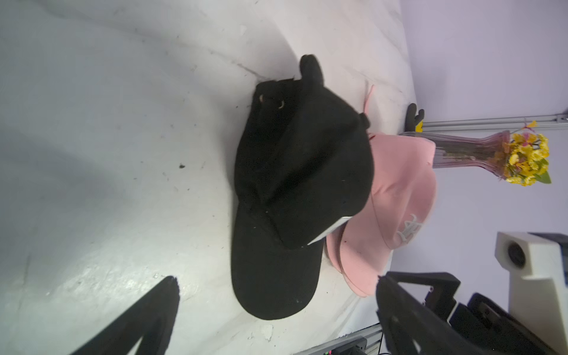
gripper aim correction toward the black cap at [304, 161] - 0.019 meters to the right, 0.029 meters up
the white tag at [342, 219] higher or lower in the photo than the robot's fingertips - higher
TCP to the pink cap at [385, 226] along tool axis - 0.173 meters
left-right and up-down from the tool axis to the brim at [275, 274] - 0.005 meters to the left, 0.109 meters down
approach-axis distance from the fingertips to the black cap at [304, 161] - 0.075 meters
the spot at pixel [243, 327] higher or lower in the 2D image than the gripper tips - lower
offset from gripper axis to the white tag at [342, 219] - 0.056 meters to the right, 0.027 meters down
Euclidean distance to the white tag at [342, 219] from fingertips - 0.103 meters
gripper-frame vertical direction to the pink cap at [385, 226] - down
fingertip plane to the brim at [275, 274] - 0.093 meters
